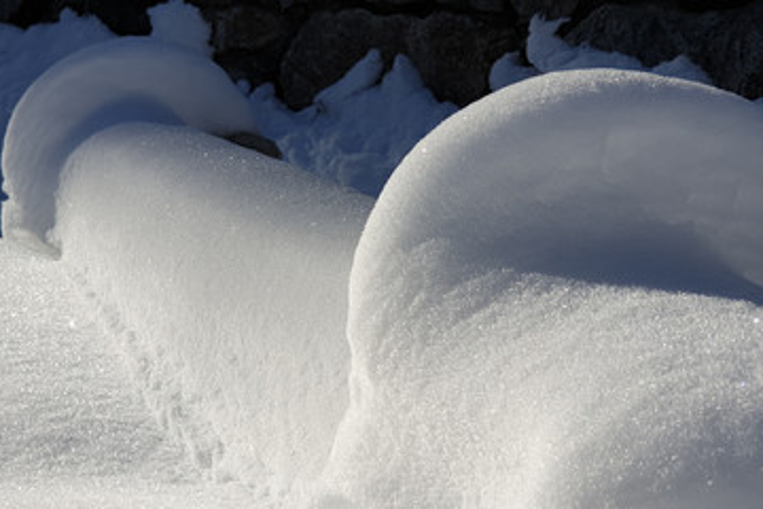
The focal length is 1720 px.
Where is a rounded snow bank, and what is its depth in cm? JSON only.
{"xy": [102, 107], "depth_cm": 474.9}
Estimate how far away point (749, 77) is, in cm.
510.8
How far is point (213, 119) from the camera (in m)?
4.948
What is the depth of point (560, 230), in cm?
317.8
